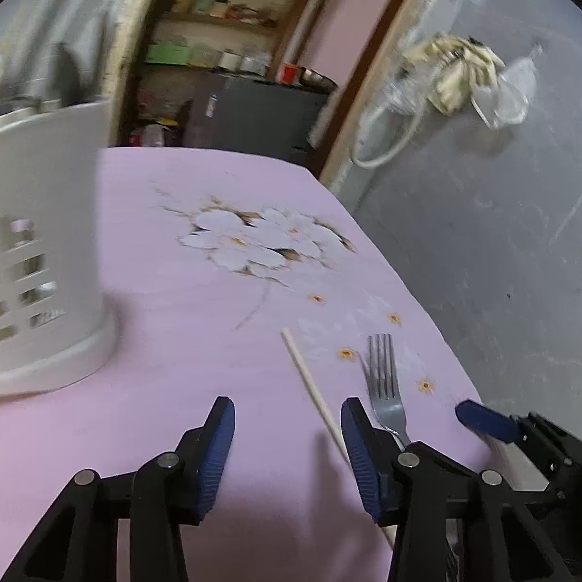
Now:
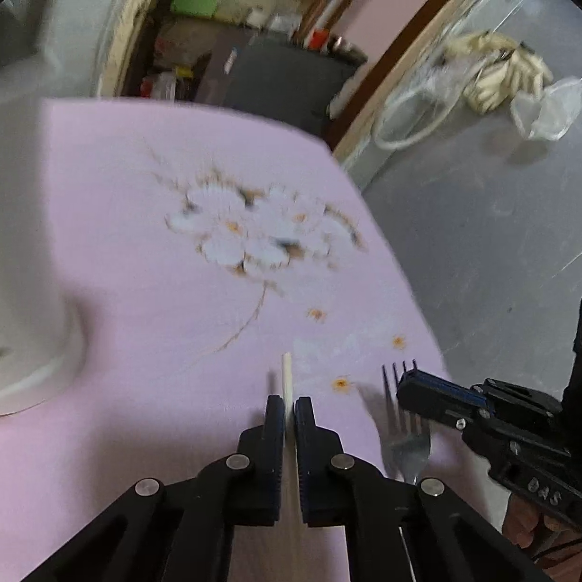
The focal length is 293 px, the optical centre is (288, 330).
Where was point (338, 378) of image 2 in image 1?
[343, 349]
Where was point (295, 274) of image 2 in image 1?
[294, 271]
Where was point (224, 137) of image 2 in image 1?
[217, 172]
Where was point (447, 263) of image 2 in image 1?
[442, 265]
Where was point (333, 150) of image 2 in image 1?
[318, 177]
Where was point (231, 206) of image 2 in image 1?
[232, 226]
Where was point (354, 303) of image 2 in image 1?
[349, 291]
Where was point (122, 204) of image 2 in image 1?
[139, 230]
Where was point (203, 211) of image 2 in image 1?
[208, 231]
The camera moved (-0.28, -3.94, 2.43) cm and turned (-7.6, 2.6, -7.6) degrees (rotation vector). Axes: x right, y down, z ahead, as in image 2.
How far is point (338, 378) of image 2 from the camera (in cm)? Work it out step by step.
Same point in image 1: (343, 349)
Lens distortion: small
Corrected for the turn = (343, 349) rotated by (7.6, -2.6, 7.6) degrees = (329, 316)
Parallax in y = 316 − 378 = -62 px
Pixels from centre = 316 − 330 = -14 px
Depth = (focal length × move down − pixels from centre × move ahead) / parallax = (293 × (-3.94) − (-14) × 2.43) / (-62) = (-1154.42 − (-34.02)) / (-62) = -1120.4 / (-62) = 18.1 cm
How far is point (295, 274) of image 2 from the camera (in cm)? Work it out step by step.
Same point in image 1: (294, 271)
Lens distortion: small
Corrected for the turn = (294, 271) rotated by (7.6, -2.6, 7.6) degrees = (291, 230)
Parallax in y = 230 − 274 = -44 px
Pixels from centre = 230 − 330 = -100 px
Depth = (focal length × move down − pixels from centre × move ahead) / parallax = (293 × (-3.94) − (-100) × 2.43) / (-44) = (-1154.42 − (-243)) / (-44) = -911.42 / (-44) = 20.7 cm
